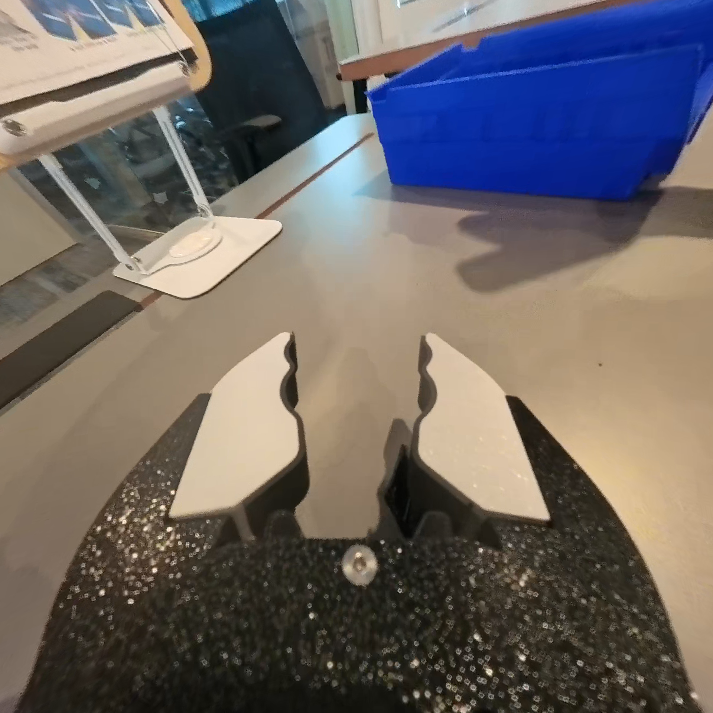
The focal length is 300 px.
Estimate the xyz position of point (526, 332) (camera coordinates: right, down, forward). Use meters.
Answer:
(0.116, -0.016, 0.205)

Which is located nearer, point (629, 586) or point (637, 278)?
point (629, 586)

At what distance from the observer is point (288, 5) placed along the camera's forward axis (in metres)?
2.936

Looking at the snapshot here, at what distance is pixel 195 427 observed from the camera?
0.080 meters

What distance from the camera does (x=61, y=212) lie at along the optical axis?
9.330 ft

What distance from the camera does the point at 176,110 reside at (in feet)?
8.948

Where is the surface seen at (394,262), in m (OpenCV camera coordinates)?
(0.038, -0.092, 0.294)

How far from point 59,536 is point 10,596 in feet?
0.101

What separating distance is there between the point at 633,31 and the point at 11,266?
394.2 centimetres

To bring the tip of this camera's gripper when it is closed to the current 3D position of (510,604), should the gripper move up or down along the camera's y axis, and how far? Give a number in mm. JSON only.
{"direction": "down", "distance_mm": 47}

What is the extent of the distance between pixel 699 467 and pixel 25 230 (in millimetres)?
3983

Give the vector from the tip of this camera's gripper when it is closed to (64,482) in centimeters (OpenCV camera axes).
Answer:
(-20.6, 9.8, 6.6)

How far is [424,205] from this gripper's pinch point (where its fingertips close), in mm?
285

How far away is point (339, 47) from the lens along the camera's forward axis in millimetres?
3239

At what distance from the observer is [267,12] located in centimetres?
101.3

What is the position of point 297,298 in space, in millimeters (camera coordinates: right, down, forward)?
(-58, -57, 293)

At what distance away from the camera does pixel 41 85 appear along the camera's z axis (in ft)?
0.842

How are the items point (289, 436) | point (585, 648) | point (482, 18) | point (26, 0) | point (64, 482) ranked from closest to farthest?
point (585, 648)
point (289, 436)
point (64, 482)
point (26, 0)
point (482, 18)

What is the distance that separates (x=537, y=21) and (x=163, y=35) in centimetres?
56.9

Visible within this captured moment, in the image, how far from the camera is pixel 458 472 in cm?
6.9

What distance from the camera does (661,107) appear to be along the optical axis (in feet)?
0.711

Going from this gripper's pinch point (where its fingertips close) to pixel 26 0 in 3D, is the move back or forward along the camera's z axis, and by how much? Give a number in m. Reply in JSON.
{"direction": "forward", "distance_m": 0.109}

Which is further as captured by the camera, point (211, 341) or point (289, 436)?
point (211, 341)

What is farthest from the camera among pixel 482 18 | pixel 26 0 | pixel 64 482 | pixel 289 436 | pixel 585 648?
pixel 482 18

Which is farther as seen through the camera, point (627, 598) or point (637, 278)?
point (637, 278)

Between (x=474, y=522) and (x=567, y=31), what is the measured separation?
0.547m

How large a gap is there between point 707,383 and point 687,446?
4.3cm
